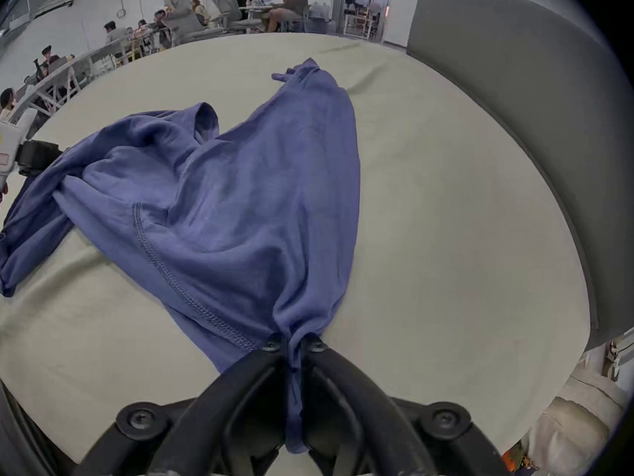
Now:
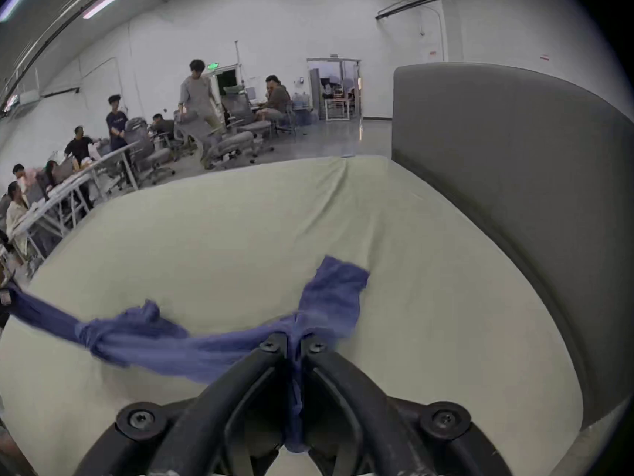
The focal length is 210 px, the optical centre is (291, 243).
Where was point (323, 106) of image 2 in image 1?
[343, 20]
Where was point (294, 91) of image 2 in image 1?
[314, 0]
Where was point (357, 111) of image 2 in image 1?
[378, 34]
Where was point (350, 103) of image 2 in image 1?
[373, 25]
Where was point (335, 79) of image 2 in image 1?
[362, 1]
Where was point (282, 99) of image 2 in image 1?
[300, 3]
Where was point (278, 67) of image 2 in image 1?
out of view
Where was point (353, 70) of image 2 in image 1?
out of view
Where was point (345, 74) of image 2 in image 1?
out of view
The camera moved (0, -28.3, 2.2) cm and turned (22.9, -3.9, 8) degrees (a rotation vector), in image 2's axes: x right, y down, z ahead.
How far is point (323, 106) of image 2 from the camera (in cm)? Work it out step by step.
In image 1: (343, 20)
Lens distortion: too large to triangulate
Estimated depth ≈ 566.2 cm
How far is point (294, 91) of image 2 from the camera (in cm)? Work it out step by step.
In image 1: (314, 0)
Lens distortion: too large to triangulate
Estimated depth ≈ 529.7 cm
